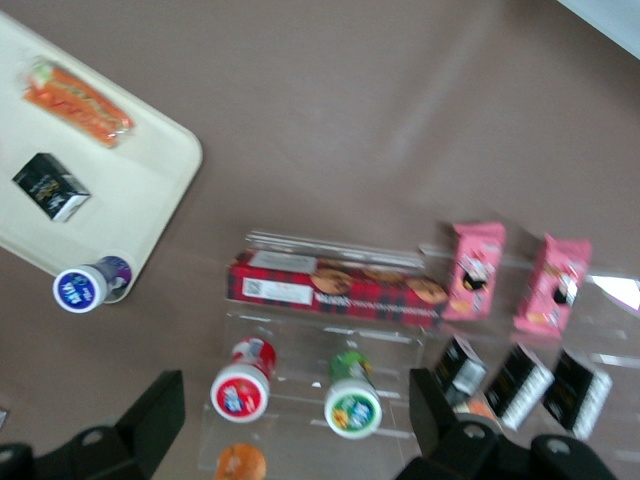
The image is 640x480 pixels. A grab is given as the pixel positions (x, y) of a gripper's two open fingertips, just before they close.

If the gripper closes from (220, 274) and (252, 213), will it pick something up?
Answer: No

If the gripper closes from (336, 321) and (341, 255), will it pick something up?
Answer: Yes

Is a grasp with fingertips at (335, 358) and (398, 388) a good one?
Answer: No

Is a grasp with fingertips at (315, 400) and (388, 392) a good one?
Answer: Yes

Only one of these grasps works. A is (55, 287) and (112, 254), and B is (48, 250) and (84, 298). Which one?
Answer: A

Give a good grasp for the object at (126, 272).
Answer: [[76, 257], [107, 310]]

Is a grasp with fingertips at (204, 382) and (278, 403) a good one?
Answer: Yes

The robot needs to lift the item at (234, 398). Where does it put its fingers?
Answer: [[209, 370], [278, 396]]

